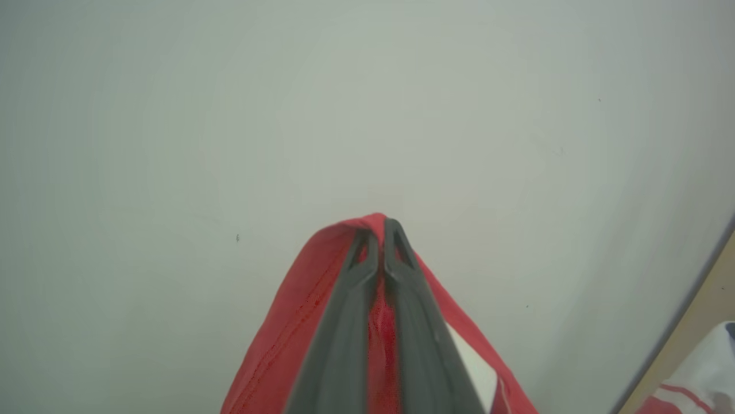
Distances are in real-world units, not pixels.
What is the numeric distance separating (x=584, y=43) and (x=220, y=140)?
0.563 m

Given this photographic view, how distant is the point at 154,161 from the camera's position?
0.278 metres

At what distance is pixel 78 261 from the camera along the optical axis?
276mm

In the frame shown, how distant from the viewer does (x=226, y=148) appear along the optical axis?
11.76 inches

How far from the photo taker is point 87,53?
0.773 feet

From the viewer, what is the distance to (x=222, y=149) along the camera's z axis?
11.71 inches

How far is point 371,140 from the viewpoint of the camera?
0.355 meters

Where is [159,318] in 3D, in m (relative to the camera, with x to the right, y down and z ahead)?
(-0.244, 0.140, 0.322)

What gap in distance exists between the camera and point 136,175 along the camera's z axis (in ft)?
0.904

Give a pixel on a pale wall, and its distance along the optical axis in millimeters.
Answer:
(229, 114), 291 millimeters

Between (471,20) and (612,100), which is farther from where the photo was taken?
(612,100)

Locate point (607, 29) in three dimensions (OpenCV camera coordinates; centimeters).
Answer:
(40.3, -28.4, 44.8)

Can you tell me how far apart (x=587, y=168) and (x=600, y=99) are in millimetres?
136

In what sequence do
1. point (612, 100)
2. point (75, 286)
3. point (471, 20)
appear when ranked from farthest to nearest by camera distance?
point (612, 100)
point (471, 20)
point (75, 286)

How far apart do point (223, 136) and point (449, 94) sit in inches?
11.64

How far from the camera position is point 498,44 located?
0.404 meters

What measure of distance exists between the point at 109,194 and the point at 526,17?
574 mm

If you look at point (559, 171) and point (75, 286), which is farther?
point (559, 171)
